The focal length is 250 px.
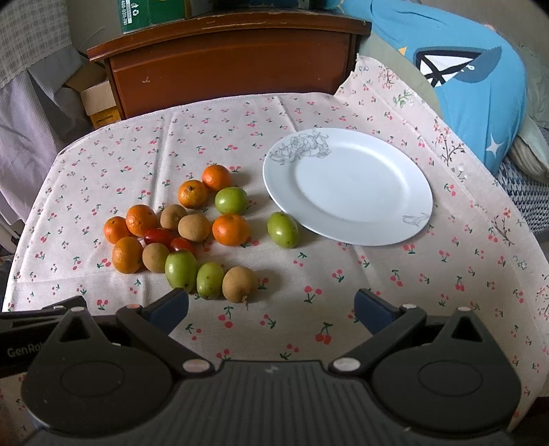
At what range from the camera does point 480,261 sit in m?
0.217

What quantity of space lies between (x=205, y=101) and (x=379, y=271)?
1.325ft

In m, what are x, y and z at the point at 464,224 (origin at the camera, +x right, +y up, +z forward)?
(0.237, 0.006, 0.248)

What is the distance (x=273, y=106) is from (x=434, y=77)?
0.888 feet

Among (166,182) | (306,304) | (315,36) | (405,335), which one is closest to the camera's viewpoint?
(405,335)

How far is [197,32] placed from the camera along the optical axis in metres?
0.303

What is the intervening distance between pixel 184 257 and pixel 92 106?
556mm

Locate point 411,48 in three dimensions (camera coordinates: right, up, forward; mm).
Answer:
(199, 258, 251)

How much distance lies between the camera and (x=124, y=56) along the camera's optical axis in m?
0.311

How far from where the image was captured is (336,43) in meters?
0.365

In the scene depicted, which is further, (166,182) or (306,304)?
(166,182)

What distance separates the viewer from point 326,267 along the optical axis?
22.4 centimetres

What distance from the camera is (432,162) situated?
282 millimetres

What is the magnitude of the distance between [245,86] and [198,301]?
38.9 cm

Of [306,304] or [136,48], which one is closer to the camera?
[306,304]

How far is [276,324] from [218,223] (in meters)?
0.102

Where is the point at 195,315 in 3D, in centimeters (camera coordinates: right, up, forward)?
(-6.3, -7.1, 19.7)

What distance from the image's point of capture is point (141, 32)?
27.5 centimetres

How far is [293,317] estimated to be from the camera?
7.73 inches

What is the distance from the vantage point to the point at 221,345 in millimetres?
182

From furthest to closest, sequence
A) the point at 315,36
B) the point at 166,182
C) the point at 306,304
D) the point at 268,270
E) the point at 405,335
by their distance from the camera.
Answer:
1. the point at 315,36
2. the point at 166,182
3. the point at 268,270
4. the point at 306,304
5. the point at 405,335

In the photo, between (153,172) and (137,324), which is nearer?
(137,324)

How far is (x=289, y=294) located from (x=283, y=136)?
0.242 meters
